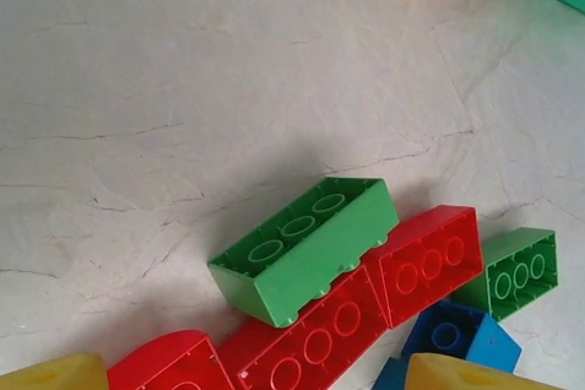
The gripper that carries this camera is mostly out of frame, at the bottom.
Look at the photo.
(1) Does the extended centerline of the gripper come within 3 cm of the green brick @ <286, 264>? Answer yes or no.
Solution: Yes
